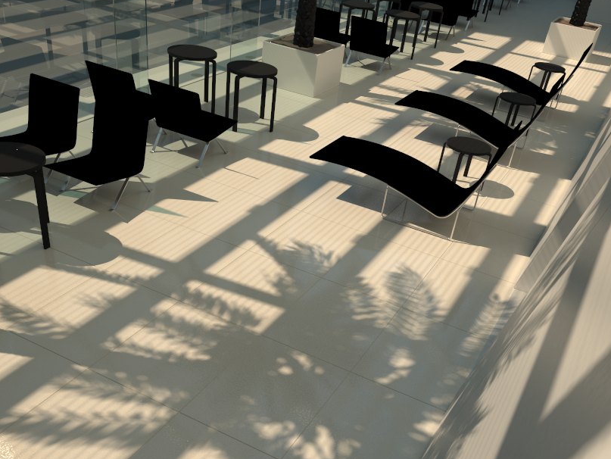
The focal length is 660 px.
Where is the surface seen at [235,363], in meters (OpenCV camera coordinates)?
(-0.55, 1.03, 5.02)

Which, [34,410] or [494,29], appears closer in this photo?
[34,410]

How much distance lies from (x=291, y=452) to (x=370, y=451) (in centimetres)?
55

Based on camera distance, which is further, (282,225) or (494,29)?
(494,29)

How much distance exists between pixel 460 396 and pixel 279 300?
2.07 m

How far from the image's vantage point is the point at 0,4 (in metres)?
7.61

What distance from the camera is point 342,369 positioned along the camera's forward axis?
5115 millimetres

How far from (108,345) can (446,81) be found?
9787 mm

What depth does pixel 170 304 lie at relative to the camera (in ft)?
18.5

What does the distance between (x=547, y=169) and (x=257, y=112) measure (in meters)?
4.26

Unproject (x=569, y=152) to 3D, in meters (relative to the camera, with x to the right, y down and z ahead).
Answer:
(3.99, -1.12, 10.40)

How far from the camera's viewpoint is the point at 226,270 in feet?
20.4

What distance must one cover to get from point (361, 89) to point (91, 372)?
8.38 m

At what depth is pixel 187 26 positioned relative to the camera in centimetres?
1067

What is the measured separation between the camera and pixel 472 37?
55.6ft

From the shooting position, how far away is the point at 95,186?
7.47 meters

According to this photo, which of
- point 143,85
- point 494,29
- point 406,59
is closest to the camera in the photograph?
point 143,85

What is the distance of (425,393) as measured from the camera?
496cm

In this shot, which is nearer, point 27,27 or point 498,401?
point 498,401

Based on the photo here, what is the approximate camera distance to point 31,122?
787 cm

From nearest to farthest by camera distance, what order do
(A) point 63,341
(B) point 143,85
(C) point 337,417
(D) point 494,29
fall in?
(C) point 337,417, (A) point 63,341, (B) point 143,85, (D) point 494,29

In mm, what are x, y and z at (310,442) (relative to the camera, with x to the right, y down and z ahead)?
(32, 1446, 4352)

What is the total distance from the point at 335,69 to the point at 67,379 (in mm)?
8284
